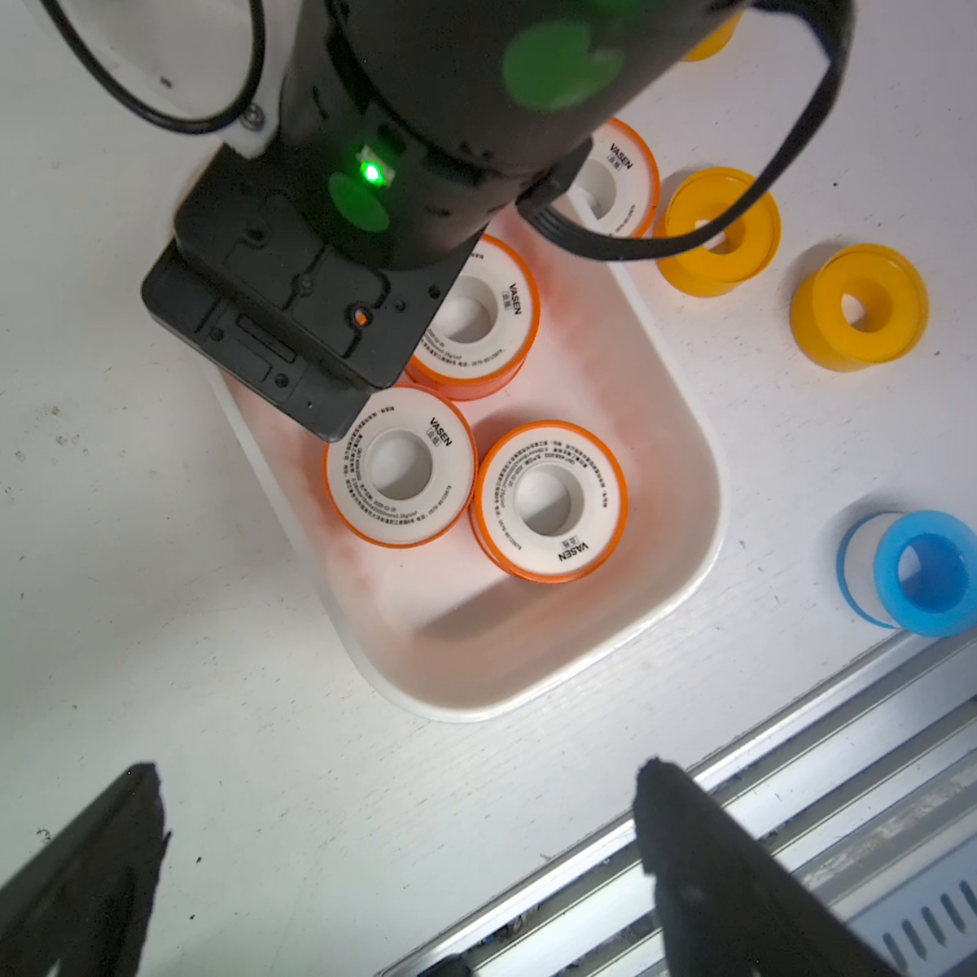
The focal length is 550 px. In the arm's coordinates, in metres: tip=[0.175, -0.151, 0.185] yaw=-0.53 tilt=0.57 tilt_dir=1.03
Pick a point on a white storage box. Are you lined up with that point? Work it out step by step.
White storage box: pixel (489, 707)
Spot straight below the gripper: (417, 632)
Gap right in the image ≈ 0.026 m
Gap up in the image ≈ -0.017 m
Image right, in the arm's axes = (cos(yaw), sin(yaw)) = (cos(-0.53), sin(-0.53)) = (0.863, -0.506)
Image up, in the arm's axes = (-sin(yaw), cos(yaw)) = (0.506, 0.863)
Move = gap right × image right + gap up × image up = 0.026 × (0.863, -0.506) + (-0.017) × (0.506, 0.863) = (0.014, -0.028) m
Goal = tip + move = (0.175, -0.151) + (0.014, -0.028) = (0.189, -0.179) m
Distance to move = √(0.014² + (-0.028)²) = 0.031 m
Lined up (within 0.02 m)? 0.031 ≥ 0.02, so no
